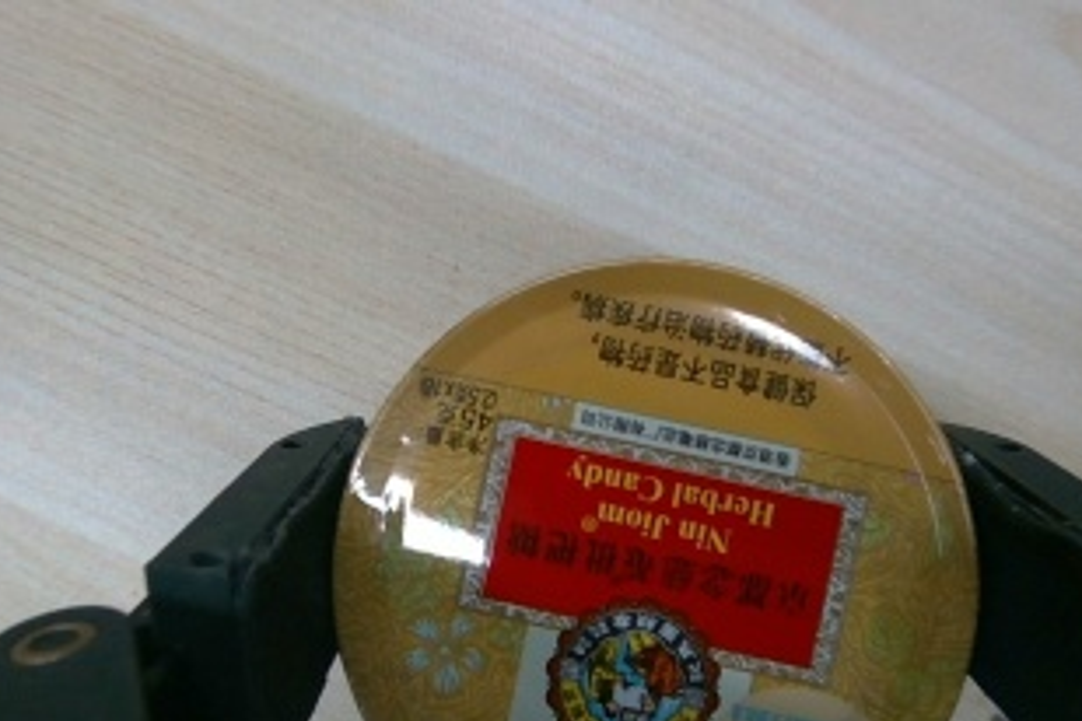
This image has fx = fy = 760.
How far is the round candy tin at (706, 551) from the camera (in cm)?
7.0
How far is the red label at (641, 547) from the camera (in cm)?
6.7
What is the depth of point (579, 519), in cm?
6.7
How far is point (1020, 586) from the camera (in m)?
0.07
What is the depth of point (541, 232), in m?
0.11
